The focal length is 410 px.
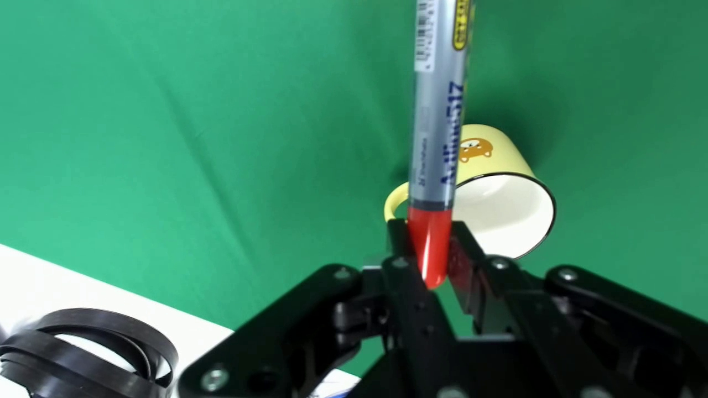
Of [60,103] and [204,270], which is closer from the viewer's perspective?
[60,103]

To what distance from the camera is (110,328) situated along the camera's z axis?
521 mm

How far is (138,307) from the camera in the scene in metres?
0.513

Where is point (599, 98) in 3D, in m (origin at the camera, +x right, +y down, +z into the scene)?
(0.198, -0.084, 0.329)

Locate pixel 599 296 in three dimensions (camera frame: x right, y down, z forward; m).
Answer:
(0.066, 0.026, 0.110)

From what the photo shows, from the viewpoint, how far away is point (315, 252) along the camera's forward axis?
17.55 inches

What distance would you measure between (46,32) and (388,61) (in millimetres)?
250

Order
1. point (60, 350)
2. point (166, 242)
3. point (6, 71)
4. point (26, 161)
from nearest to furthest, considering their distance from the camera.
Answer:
point (6, 71) → point (26, 161) → point (166, 242) → point (60, 350)

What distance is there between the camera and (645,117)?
341 millimetres

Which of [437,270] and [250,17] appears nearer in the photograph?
[437,270]

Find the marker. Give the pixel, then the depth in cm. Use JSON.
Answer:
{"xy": [437, 138], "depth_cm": 13.8}

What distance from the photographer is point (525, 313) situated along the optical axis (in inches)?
3.77

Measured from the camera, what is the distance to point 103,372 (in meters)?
0.522

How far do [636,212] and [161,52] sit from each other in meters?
0.457

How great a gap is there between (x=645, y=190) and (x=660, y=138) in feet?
0.192

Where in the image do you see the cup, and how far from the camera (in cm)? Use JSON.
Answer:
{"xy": [498, 193], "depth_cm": 36.6}

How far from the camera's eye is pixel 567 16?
0.291 meters

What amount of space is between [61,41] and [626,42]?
0.418 meters

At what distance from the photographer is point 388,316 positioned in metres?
0.111

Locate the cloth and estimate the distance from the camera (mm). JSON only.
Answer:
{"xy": [266, 133], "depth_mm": 348}
